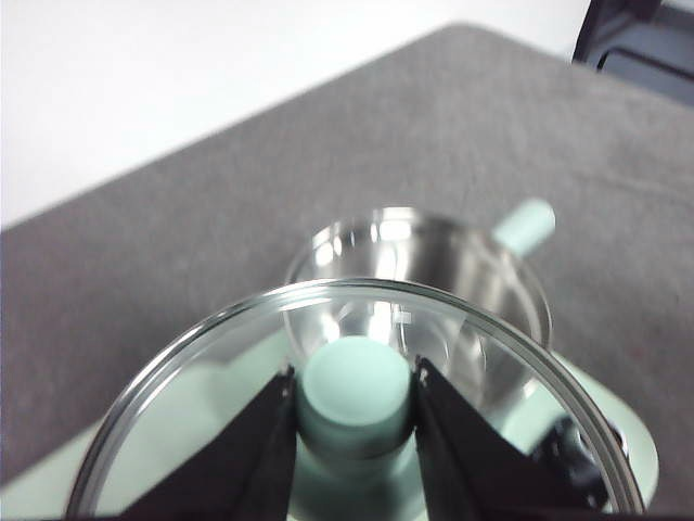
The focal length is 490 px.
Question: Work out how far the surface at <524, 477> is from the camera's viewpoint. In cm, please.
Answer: Looks like 7.3 cm.

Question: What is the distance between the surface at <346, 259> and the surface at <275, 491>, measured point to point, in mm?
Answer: My estimate is 241 mm.

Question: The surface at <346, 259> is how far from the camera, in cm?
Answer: The camera is 33.6 cm from the surface at <346, 259>.

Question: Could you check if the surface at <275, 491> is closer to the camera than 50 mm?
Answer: No

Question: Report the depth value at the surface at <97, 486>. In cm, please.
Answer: The surface at <97, 486> sits about 14.5 cm away.

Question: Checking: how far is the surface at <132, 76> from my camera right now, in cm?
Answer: Close to 51.6 cm.

